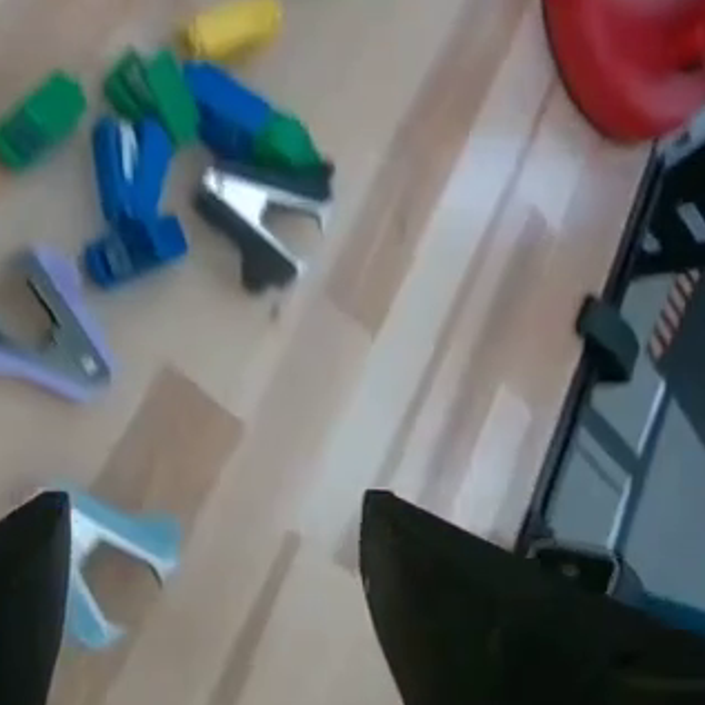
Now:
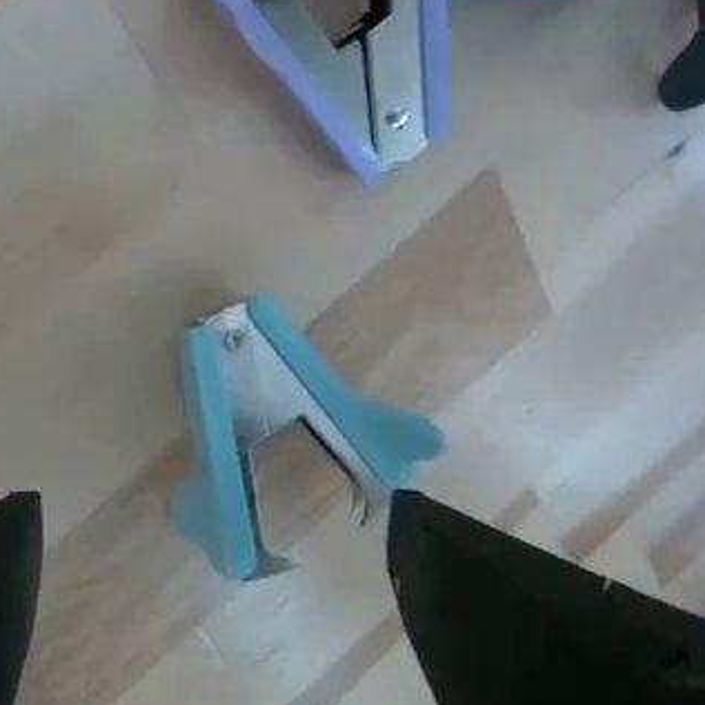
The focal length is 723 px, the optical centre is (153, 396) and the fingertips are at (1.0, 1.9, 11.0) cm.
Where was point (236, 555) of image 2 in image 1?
[92, 634]
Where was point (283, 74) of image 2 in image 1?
[17, 372]
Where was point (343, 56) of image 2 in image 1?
[49, 352]
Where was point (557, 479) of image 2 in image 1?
[308, 515]
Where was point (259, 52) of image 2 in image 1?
out of view
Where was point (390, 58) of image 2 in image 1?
[72, 341]
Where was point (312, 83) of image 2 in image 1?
[38, 369]
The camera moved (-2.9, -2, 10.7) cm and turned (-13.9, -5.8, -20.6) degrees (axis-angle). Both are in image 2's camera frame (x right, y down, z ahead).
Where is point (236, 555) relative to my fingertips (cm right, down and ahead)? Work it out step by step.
In image 1: (92, 634)
Lens distortion: small
With the camera's turn undone = (92, 634) rotated by (13.9, 5.8, 20.6) degrees = (120, 431)
Parallax in y = 431 - 555 = -124 px
Pixels from centre = 431 - 396 = 35 px
Depth = (focal length * move down - pixels from centre * move ahead) / parallax = (723 * (-2) - 35 * 10.7) / (-124) = (-1446 - 374.5) / (-124) = -1820.5 / (-124) = 14.7 cm
Right of the camera = (x - centre x) * depth / focal length = (236 - 153) * 14.7 / 723 = 1.7 cm
Down from the camera = (y - centre y) * depth / focal length = (555 - 396) * 14.7 / 723 = 3.2 cm
Offset = (right, down, depth) - fingertips = (1.7, 3.2, 14.7) - (1.0, 1.9, 11.0) = (0.7, 1.3, 3.7) cm
Between the fingers? no
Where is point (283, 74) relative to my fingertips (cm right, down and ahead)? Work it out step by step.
In image 1: (17, 372)
Lens distortion: small
With the camera's turn undone = (17, 372) rotated by (13.9, 5.8, 20.6) degrees = (136, 161)
Parallax in x = 136 - 283 = -147 px
Pixels from centre = 136 - 153 = -17 px
Depth = (focal length * move right - pixels from centre * move ahead) / parallax = (723 * (-2.9) - (-17) * 10.7) / (-147) = (-2096.7 - (-181.9)) / (-147) = -1914.8 / (-147) = 13.0 cm
Right of the camera = (x - centre x) * depth / focal length = (283 - 153) * 13.0 / 723 = 2.3 cm
Down from the camera = (y - centre y) * depth / focal length = (74 - 396) * 13.0 / 723 = -5.8 cm
Offset = (right, down, depth) - fingertips = (2.3, -5.8, 13.0) - (1.0, 1.9, 11.0) = (1.3, -7.7, 2.0) cm
Between the fingers? no
